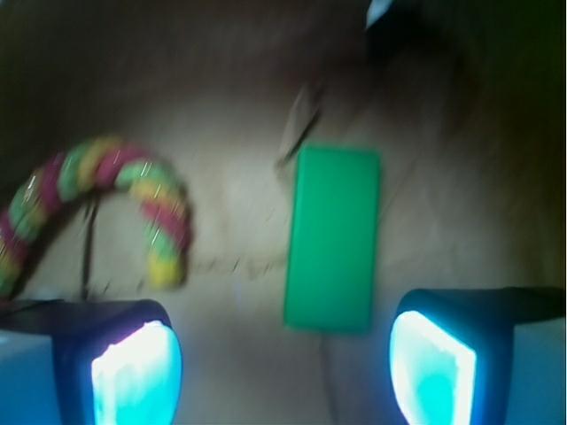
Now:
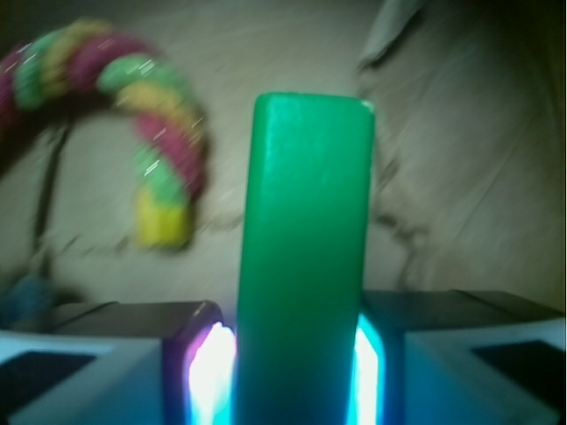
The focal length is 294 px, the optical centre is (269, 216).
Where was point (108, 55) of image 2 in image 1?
[119, 163]
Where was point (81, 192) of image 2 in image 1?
[110, 251]
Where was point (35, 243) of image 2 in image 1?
[84, 289]
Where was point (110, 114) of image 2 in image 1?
[123, 197]
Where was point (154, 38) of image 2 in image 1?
[147, 139]
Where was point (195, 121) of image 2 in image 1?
[179, 199]
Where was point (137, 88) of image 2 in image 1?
[141, 186]
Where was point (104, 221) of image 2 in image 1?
[127, 269]
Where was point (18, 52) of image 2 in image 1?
[57, 162]
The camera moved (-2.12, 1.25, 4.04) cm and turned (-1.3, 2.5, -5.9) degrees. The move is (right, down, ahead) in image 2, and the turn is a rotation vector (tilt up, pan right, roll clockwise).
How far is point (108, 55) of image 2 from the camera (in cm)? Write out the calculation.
Same point in image 1: (119, 163)
Lens distortion: too large to triangulate
Depth by eye ~ 7.3 cm
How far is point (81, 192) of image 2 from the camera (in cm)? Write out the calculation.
Same point in image 1: (110, 251)
Lens distortion: too large to triangulate
Depth by eye ~ 8.7 cm
